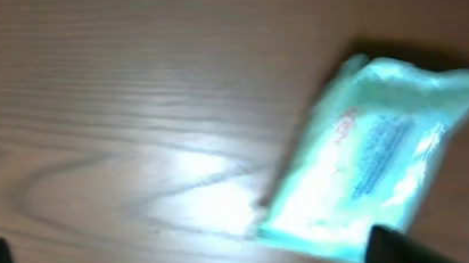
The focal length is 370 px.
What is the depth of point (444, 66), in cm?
19.4
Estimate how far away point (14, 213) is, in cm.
29.2
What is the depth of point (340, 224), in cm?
21.5
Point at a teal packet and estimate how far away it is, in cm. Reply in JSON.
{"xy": [391, 111], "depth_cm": 18.5}
